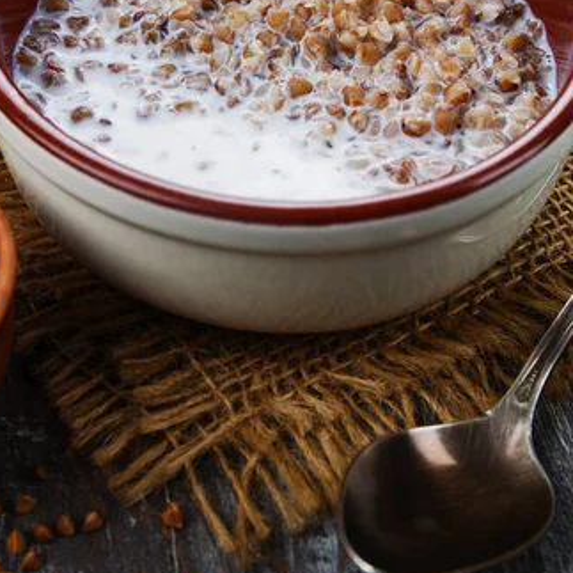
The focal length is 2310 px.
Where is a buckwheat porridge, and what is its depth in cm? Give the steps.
Position in the image: (288, 54)
Edges: (16, 48), (549, 59)
Apparent size = sqrt((549 - 16)**2 + (59 - 48)**2) = 533 px
Actual size ~ 14.0 cm
Distance = focal length * actual size / apparent size = 2310 * 14.0 / 533 = 60.7 cm
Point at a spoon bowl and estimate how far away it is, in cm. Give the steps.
Position in the image: (444, 501)
Edges: (339, 524), (547, 479)
Apparent size = sqrt((547 - 339)**2 + (524 - 479)**2) = 213 px
Actual size ~ 5.0 cm
Distance = focal length * actual size / apparent size = 2310 * 5.0 / 213 = 54.2 cm
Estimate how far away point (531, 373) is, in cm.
57.5
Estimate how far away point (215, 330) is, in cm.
59.5
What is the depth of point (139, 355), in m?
0.59
